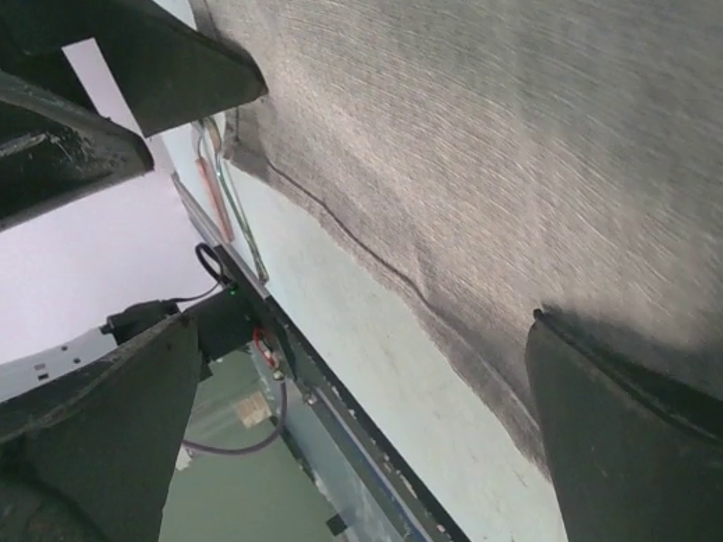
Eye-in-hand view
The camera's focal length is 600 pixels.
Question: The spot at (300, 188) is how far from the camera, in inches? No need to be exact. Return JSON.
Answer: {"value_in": 11}

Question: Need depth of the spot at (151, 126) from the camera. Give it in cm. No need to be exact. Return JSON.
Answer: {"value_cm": 29}

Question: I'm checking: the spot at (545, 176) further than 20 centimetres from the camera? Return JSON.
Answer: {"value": false}

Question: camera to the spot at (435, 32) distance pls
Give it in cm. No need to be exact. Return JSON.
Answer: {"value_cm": 13}

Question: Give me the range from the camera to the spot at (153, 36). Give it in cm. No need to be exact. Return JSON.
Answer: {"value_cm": 27}

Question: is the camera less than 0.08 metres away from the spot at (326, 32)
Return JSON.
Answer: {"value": false}

